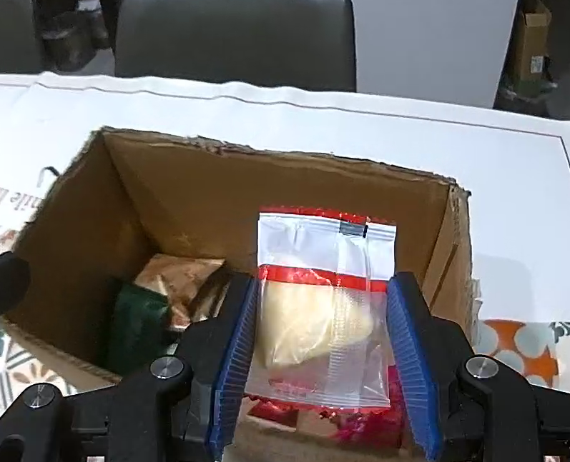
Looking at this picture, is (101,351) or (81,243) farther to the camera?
(101,351)

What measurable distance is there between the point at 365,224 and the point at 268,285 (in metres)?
0.038

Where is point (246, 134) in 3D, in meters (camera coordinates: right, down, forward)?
(-0.045, -0.110, 0.499)

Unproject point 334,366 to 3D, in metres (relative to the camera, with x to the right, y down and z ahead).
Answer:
(0.013, 0.038, 0.118)

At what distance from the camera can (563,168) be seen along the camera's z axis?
429 millimetres

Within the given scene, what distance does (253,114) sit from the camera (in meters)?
0.522

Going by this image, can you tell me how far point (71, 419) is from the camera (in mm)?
74

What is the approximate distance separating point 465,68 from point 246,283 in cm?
135.5

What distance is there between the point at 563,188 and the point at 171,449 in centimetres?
47.5

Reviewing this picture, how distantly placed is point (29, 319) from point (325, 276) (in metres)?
0.199

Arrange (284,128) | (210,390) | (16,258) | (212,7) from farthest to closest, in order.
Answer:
(212,7)
(284,128)
(16,258)
(210,390)

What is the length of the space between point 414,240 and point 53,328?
23.8 centimetres

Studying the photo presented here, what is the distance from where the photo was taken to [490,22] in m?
1.087

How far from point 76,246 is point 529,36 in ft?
4.388

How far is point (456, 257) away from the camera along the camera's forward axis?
8.30 inches

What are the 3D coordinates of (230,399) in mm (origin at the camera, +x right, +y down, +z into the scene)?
(-12, 35, 86)

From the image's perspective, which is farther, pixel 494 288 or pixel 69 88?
pixel 69 88

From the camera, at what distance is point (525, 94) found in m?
1.259

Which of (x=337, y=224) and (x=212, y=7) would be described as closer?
(x=337, y=224)

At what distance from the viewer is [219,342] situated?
0.307 ft

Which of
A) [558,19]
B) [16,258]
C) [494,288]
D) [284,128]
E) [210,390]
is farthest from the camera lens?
[558,19]

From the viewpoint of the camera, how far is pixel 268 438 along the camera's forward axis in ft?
0.529

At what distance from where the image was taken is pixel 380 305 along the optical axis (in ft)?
0.404
